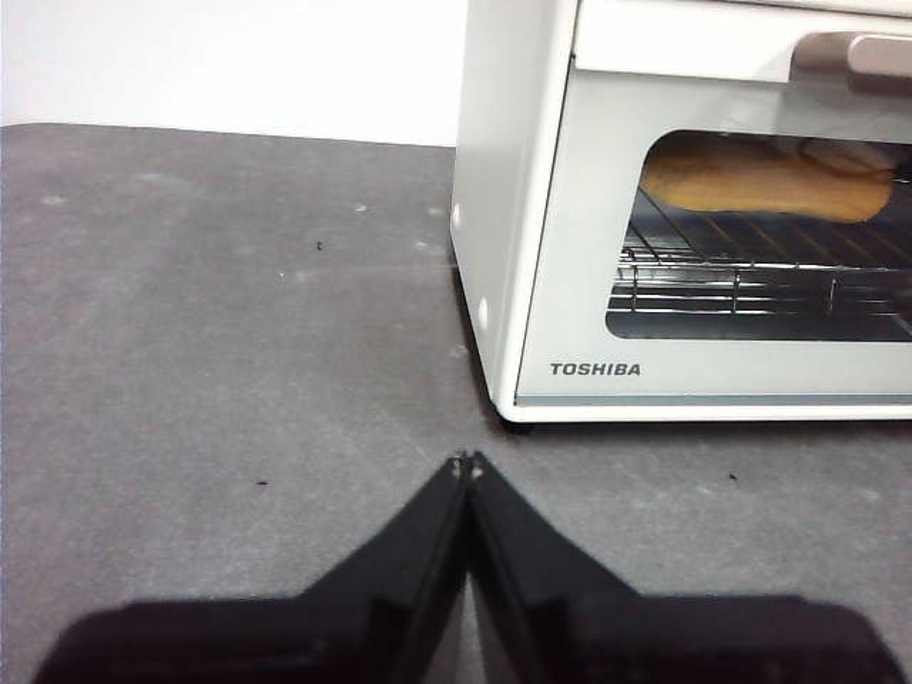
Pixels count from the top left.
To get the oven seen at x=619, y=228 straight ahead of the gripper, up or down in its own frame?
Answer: up
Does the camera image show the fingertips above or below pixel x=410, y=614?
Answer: above
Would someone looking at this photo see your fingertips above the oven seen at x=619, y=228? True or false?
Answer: false
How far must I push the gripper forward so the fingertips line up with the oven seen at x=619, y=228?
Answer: approximately 13.8 cm
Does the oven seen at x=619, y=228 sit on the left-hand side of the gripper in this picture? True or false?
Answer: false
